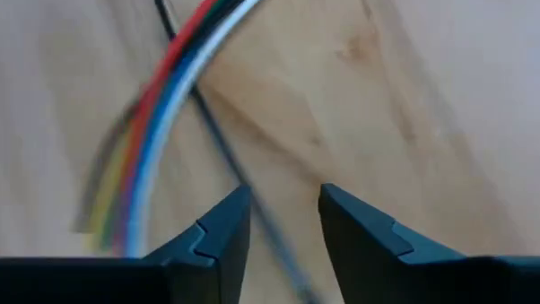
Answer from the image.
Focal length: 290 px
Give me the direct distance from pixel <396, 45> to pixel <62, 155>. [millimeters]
approx. 192 millimeters
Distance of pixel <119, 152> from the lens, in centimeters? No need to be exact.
approx. 16 centimeters
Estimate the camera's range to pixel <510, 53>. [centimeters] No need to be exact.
approx. 12 centimeters
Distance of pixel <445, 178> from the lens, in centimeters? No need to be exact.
approx. 13 centimeters
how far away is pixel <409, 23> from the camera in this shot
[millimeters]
approx. 134 millimeters
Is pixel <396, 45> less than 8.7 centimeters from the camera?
no
